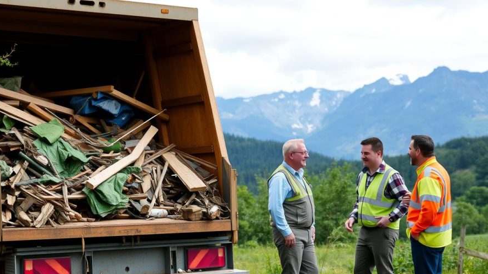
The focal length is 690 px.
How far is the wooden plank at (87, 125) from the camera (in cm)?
663.7
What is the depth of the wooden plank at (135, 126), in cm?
671.9
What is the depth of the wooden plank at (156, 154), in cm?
638.3
